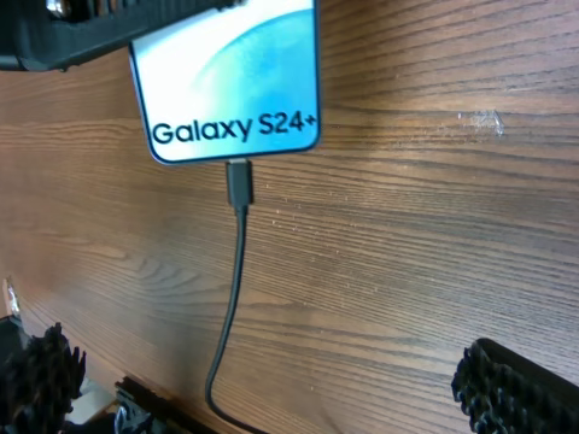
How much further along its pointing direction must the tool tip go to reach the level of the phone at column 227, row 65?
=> About 0.091m.
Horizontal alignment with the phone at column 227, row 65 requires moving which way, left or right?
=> Confirmed: left.
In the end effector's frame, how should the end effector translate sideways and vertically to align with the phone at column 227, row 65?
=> You'd move 0.021m left and 0.061m up.
